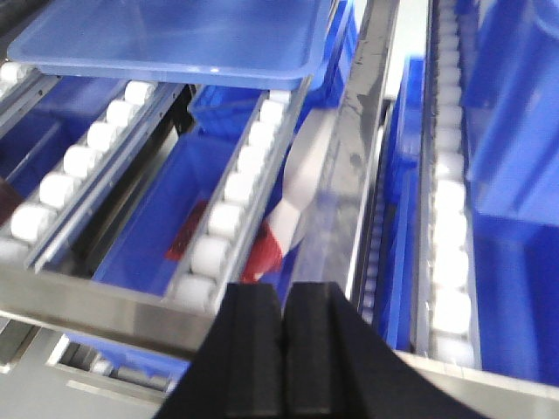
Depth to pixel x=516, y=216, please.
about 32.8 centimeters
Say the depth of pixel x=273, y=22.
about 54.3 centimeters
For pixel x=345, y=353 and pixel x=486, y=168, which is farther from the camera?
pixel x=486, y=168
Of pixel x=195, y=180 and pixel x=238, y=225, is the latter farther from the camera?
no
